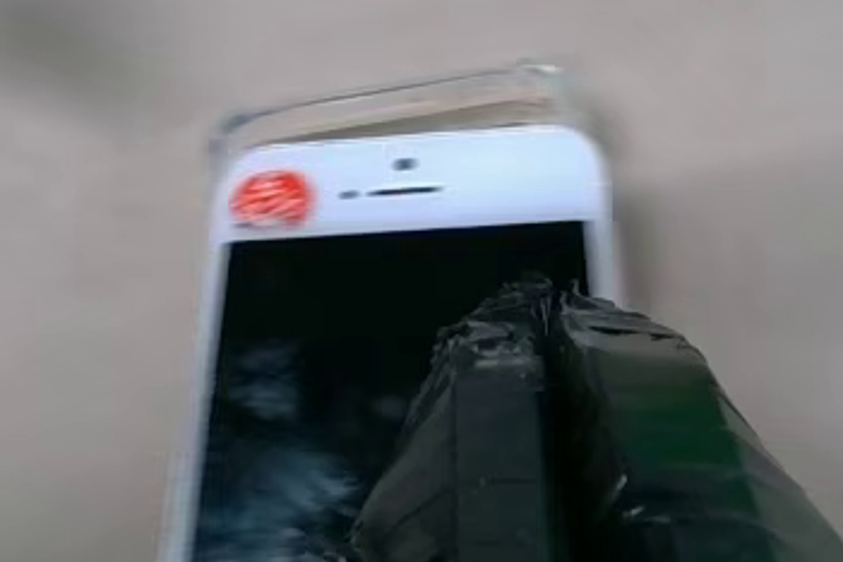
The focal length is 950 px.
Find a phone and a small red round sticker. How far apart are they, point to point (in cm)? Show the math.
Phone: pixel (354, 246), depth ≈ 13.5 cm
Small red round sticker: pixel (274, 198), depth ≈ 14.1 cm
Gap in the image plane ≈ 1.4 cm
Depth gap = 14.1 - 13.5 = 0.6 cm
Straight-line distance = √(gap in the image plane² + depth gap²) = √(1.4² + 0.6²) = 1.5 cm
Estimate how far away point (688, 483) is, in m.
0.062
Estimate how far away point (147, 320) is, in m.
0.142
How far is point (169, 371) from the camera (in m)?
0.138
